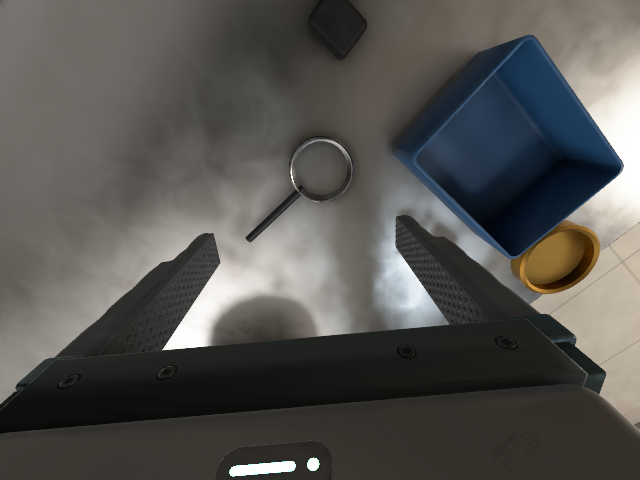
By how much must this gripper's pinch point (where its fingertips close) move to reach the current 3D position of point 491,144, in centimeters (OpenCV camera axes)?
(22.0, -11.7, 14.4)

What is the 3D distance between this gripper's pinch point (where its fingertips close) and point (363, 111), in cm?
20.6

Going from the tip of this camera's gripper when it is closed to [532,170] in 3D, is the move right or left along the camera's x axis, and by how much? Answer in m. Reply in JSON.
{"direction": "right", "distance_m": 0.281}

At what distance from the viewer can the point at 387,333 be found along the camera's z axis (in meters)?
0.076

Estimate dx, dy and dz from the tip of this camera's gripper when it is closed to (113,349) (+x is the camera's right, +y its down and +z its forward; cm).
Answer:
(-6.2, 3.8, -10.8)

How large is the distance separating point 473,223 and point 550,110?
141mm

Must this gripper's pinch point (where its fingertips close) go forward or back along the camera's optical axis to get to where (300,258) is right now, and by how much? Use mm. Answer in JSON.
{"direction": "forward", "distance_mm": 203}

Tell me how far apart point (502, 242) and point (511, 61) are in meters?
0.197

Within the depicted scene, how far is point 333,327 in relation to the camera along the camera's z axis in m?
0.464

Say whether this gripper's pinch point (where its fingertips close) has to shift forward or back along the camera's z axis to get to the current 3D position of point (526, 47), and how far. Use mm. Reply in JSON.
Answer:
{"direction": "forward", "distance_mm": 47}

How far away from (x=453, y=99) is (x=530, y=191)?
182 mm

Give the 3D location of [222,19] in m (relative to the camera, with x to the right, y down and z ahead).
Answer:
(-0.100, -0.227, 0.295)

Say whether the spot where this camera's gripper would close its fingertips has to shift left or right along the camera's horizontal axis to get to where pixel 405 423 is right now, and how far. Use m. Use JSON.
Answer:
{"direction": "right", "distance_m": 0.026}

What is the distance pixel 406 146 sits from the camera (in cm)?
30.7

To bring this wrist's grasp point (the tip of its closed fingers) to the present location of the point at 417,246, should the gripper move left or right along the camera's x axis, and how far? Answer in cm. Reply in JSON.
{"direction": "right", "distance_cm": 6.5}

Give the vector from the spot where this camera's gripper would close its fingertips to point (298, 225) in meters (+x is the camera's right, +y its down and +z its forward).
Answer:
(-0.019, -0.020, 0.182)

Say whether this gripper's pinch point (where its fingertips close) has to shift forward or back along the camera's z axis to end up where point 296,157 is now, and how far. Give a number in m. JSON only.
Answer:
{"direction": "forward", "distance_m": 0.143}

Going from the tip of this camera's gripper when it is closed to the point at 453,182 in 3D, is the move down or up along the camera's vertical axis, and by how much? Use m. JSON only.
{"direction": "up", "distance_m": 0.074}

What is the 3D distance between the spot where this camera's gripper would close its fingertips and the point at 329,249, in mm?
200

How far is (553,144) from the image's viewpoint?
0.351 metres
